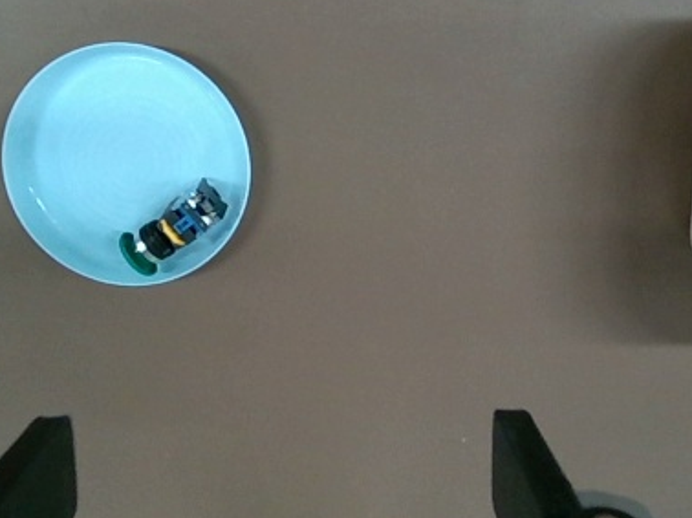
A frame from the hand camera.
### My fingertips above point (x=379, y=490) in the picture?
yes

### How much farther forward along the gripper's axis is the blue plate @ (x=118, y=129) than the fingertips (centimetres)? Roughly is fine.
about 38 centimetres

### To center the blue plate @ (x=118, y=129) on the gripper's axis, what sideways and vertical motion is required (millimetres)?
left by 153 millimetres, then up by 53 millimetres

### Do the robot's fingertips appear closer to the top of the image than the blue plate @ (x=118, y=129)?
no

